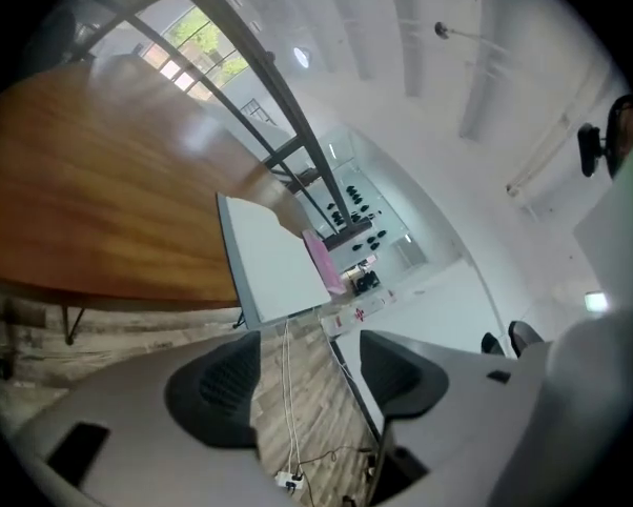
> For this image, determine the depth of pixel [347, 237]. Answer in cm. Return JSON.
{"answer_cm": 227.7}
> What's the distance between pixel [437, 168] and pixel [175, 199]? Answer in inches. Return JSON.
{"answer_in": 114.9}
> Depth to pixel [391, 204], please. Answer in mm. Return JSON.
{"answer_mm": 3957}
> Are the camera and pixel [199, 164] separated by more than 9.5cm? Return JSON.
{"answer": true}
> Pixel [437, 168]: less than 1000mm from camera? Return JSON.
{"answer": false}
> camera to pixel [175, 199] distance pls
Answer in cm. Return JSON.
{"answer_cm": 13.6}
